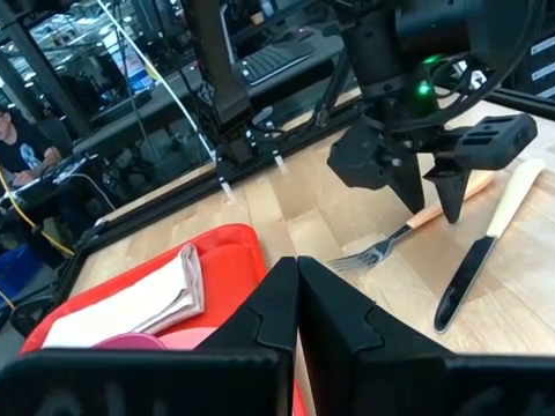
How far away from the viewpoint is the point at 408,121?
321 mm

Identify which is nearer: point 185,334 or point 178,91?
point 185,334

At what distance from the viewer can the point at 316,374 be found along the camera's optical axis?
0.273ft

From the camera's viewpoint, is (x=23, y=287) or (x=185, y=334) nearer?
(x=185, y=334)

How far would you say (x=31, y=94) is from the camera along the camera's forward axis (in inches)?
114.12

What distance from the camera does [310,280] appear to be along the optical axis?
90 mm

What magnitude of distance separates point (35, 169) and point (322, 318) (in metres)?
2.624

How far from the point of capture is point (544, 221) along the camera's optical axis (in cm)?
33.5

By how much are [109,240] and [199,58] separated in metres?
0.385

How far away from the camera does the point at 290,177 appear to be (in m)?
0.610

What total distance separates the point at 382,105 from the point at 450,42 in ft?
0.252

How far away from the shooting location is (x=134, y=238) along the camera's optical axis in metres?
0.675

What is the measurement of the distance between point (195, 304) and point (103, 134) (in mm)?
739

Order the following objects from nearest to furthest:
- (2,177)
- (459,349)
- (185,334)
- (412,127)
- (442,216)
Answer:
(459,349), (412,127), (185,334), (442,216), (2,177)

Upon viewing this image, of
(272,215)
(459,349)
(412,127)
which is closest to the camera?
(459,349)

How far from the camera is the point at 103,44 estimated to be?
9.741 feet

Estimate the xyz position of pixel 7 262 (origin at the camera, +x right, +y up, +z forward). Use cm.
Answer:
(-210.0, -42.8, 273.5)

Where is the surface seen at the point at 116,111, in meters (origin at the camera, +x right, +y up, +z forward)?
(-0.449, 0.268, 1.008)

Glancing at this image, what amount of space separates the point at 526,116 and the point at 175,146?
130.44 inches

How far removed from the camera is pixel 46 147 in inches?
101.40

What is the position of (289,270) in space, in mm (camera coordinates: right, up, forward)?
(3, -16, 96)

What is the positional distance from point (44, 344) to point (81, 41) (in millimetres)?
3158
